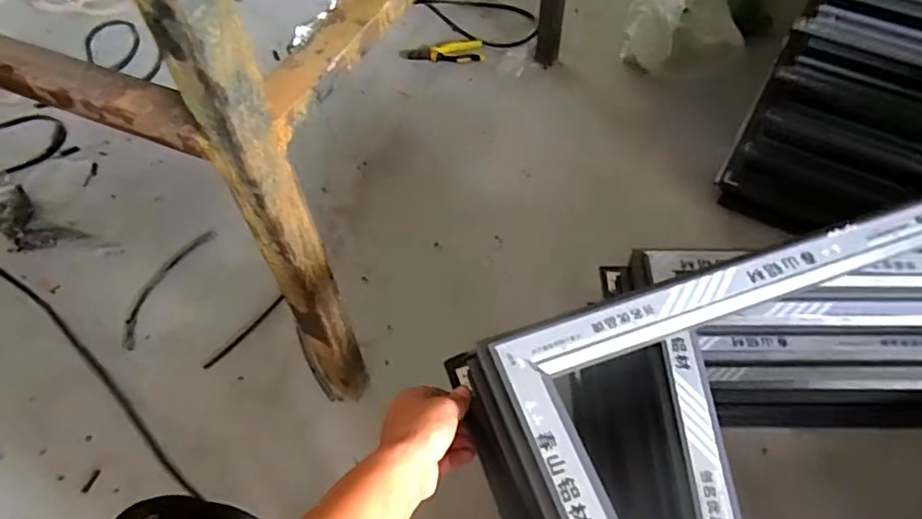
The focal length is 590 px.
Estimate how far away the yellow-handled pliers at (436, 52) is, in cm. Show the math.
Edge pixels: (399, 53), (482, 53)
Physical size parallel to the image plane ~ 20.4 cm
Size in the image = 482 - 399 = 83 px
Distance = focal length * physical size / size in the image = 590 * 20.4 / 83 = 145.0 cm
